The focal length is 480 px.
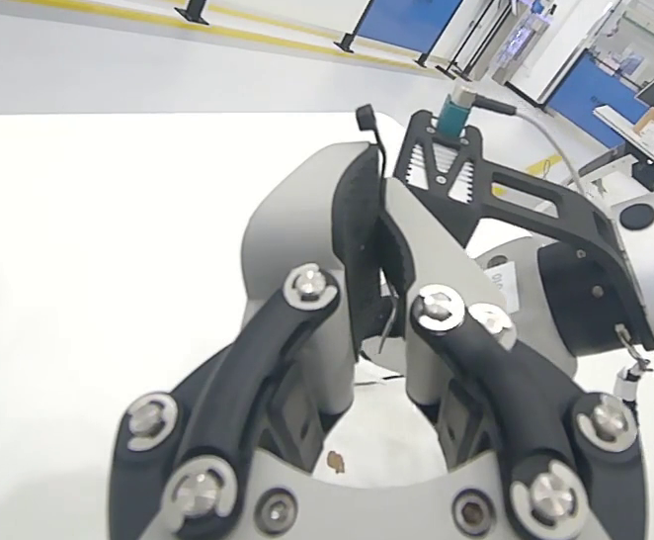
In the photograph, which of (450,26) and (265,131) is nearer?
(265,131)

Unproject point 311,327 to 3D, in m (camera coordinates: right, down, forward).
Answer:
(-0.002, 0.010, 0.088)

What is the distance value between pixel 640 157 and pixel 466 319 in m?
2.475

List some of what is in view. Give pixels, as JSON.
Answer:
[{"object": "thin black zip tie", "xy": [365, 122]}]

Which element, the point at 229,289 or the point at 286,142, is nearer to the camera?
the point at 229,289

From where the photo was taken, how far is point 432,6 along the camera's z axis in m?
3.657

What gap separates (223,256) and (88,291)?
104 mm

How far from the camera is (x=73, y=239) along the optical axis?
0.328 meters

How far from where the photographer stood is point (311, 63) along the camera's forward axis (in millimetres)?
2905

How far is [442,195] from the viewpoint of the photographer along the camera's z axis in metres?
0.166

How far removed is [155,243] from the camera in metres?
0.362

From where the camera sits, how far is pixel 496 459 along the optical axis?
7.0cm

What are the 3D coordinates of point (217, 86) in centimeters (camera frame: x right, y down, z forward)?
(-49.9, -82.5, 207.9)

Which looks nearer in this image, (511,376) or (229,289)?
(511,376)

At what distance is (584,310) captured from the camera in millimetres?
202

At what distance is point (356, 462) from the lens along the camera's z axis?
31.7cm

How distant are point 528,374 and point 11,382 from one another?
0.260 m

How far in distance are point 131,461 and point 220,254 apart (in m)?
0.317
